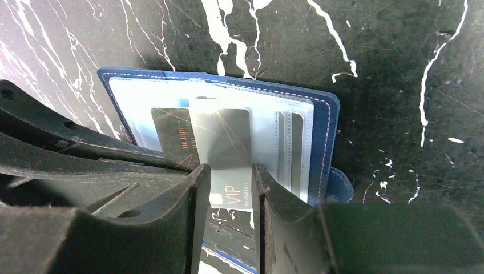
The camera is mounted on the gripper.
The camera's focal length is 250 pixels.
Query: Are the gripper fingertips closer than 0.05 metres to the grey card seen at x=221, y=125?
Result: Yes
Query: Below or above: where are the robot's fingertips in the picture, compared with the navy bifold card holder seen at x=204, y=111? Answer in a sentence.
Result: The robot's fingertips appear below the navy bifold card holder seen at x=204, y=111 in the picture.
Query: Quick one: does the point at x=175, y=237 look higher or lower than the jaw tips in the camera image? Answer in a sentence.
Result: In the camera image, the point at x=175, y=237 appears lower than the jaw tips.
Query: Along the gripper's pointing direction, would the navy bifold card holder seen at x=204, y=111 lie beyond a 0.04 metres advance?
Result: No
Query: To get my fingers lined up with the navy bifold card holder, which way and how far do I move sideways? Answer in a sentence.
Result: Centering the tool tip on the navy bifold card holder calls for a sideways translation of 0.013 metres left.
